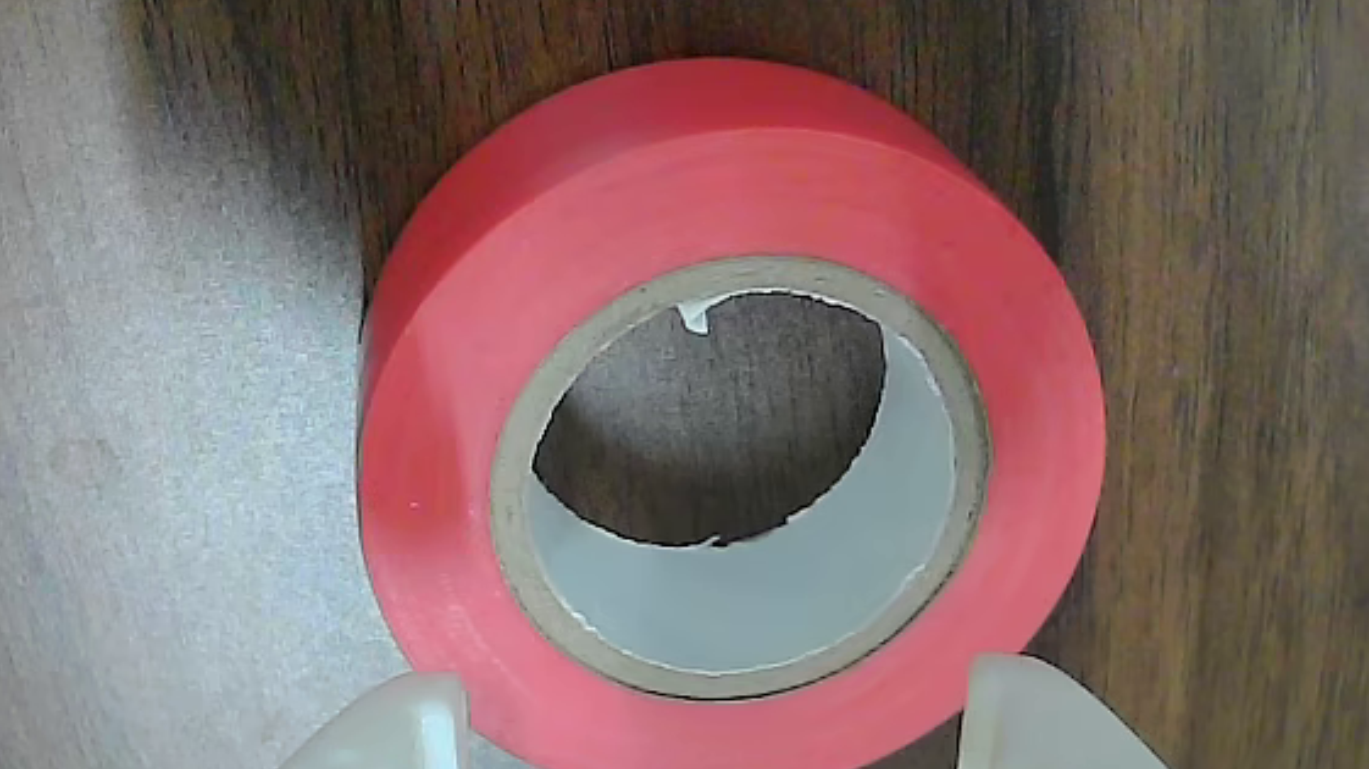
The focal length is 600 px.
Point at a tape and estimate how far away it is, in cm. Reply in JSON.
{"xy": [860, 635], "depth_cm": 11.7}
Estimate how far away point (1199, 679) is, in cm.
17.2
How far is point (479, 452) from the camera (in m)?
0.100
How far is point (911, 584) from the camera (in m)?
0.115
